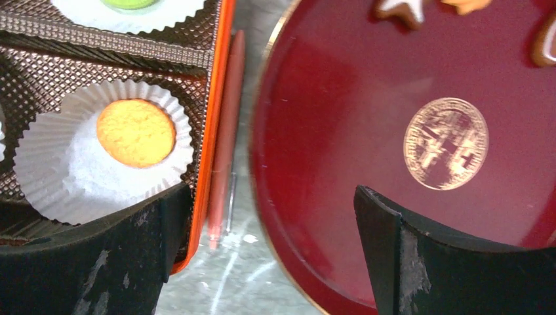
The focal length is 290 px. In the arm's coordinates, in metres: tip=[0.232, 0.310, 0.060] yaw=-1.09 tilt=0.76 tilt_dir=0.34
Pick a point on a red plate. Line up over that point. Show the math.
Red plate: at (358, 71)
Going straight down, the gripper lands at: (266, 176)
Gap right in the image ≈ 0.065 m
Gap up in the image ≈ 0.071 m
Image right, in the arm's axes = (cos(yaw), sin(yaw)) = (cos(-1.09), sin(-1.09)) = (0.462, -0.887)
Image up, in the arm's axes = (-sin(yaw), cos(yaw)) = (0.887, 0.462)
Move = gap right × image right + gap up × image up = 0.065 × (0.462, -0.887) + 0.071 × (0.887, 0.462) = (0.093, -0.025) m
New position = tip + move = (0.232, 0.310) + (0.093, -0.025) = (0.325, 0.285) m
Distance to move = √(0.093² + (-0.025)²) = 0.096 m
Lined up before moving (within 0.02 m)? 0.096 ≥ 0.02, so no
